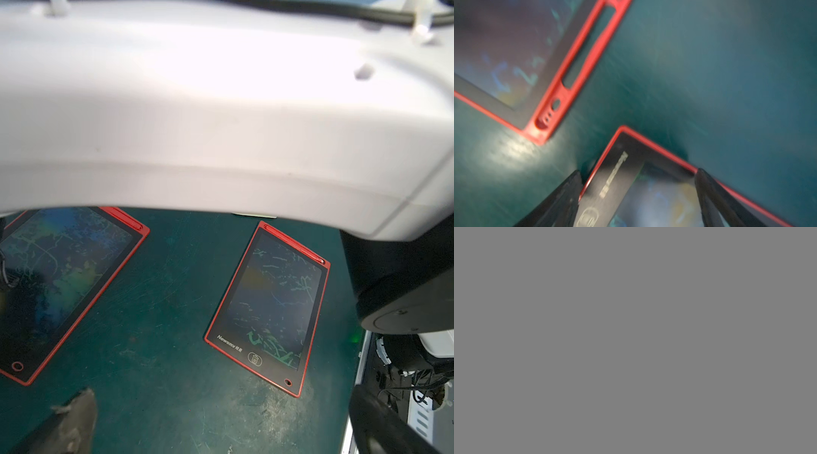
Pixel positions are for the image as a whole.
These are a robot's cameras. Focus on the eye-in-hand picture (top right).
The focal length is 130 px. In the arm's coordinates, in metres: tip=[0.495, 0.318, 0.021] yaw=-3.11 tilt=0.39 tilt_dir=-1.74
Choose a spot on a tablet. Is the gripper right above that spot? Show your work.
Tablet: pixel (611, 177)
Where the gripper would land: (636, 179)
Error right in the picture ≈ -0.019 m
Error up in the picture ≈ 0.004 m
Picture right, in the arm's axes = (cos(yaw), sin(yaw)) = (cos(-3.11), sin(-3.11)) = (-1.000, -0.032)
Picture up, in the arm's axes = (-sin(yaw), cos(yaw)) = (0.032, -1.000)
Move = error right × picture right + error up × picture up = -0.019 × (-1.000, -0.032) + 0.004 × (0.032, -1.000) = (0.019, -0.003) m
Goal = tip + move = (0.495, 0.318) + (0.019, -0.003) = (0.514, 0.315) m
Length of the move = √(0.019² + (-0.003)²) = 0.019 m
Lined up (within 0.02 m)? 0.019 < 0.02, so yes
